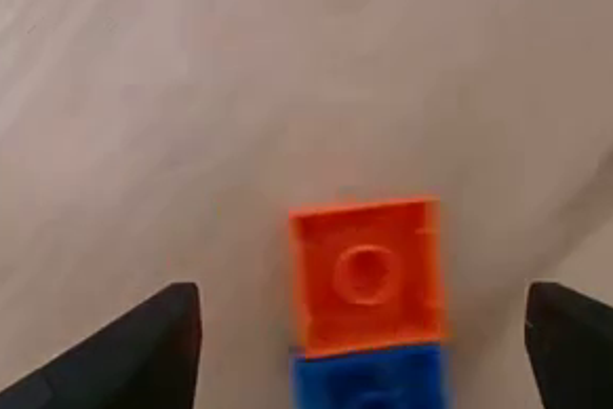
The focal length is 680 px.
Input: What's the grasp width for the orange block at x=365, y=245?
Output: ~3.4 centimeters
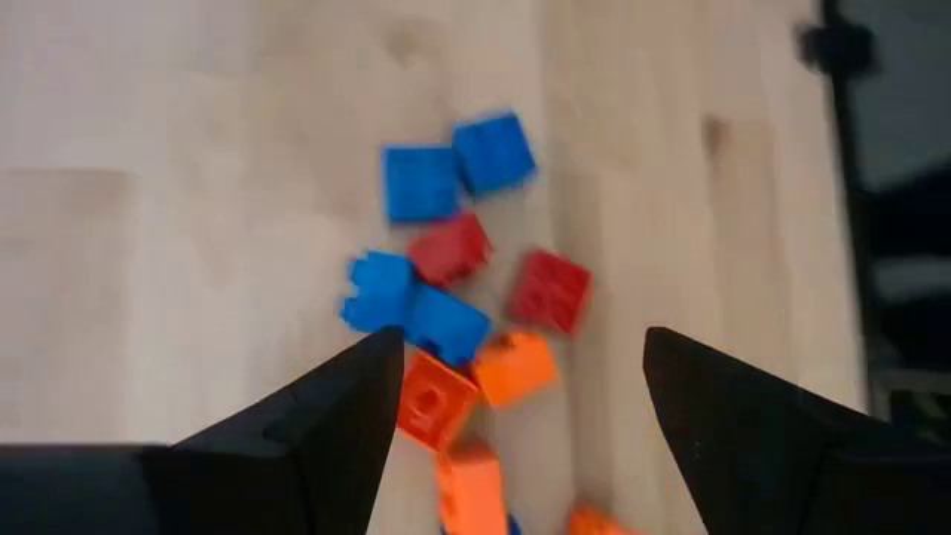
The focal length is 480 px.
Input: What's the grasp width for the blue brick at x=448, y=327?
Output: ~3.4 centimeters
